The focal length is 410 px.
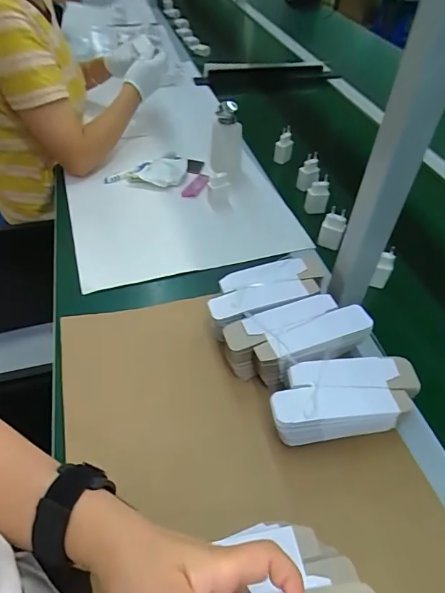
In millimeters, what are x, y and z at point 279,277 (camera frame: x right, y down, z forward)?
(80, -27, 565)

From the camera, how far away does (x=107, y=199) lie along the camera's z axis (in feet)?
2.85

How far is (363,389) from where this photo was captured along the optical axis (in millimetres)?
457

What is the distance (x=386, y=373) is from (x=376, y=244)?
0.569ft

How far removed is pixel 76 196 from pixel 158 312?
0.40 meters

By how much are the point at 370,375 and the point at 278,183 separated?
712mm

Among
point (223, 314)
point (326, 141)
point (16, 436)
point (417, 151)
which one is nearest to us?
point (16, 436)

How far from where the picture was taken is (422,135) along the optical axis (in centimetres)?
42.8

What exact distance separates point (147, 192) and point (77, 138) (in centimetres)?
16.7

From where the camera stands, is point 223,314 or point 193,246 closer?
point 223,314

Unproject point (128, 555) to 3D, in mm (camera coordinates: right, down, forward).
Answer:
(-54, 149, 234)

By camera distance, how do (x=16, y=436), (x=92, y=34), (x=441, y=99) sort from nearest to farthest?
(x=16, y=436) → (x=441, y=99) → (x=92, y=34)

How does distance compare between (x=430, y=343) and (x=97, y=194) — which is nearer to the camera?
(x=430, y=343)

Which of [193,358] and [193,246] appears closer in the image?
[193,358]

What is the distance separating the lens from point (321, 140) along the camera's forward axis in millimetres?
1589

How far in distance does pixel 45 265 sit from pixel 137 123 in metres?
0.42

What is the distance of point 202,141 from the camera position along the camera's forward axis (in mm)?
1271

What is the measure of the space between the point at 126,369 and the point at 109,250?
1.184ft

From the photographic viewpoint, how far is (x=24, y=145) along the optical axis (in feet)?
2.76

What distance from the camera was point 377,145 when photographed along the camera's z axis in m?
0.45

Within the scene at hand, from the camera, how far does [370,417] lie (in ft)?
1.45

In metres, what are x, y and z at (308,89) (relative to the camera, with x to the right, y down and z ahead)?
(0.296, -0.717, 1.408)

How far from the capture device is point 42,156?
2.811 feet
